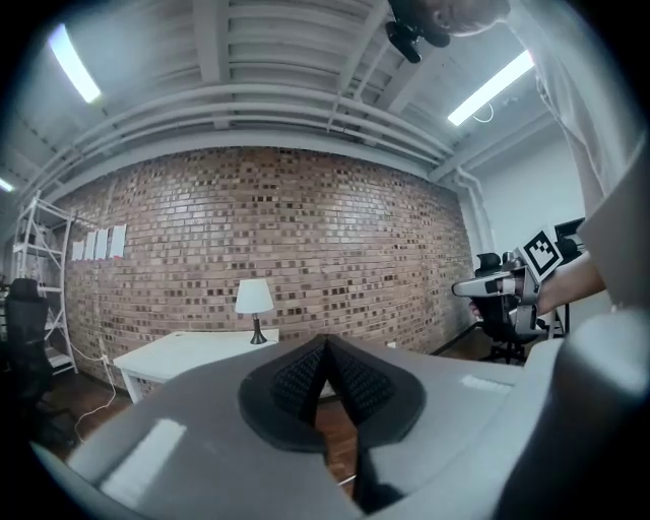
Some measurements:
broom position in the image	not in view
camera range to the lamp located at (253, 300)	74 cm
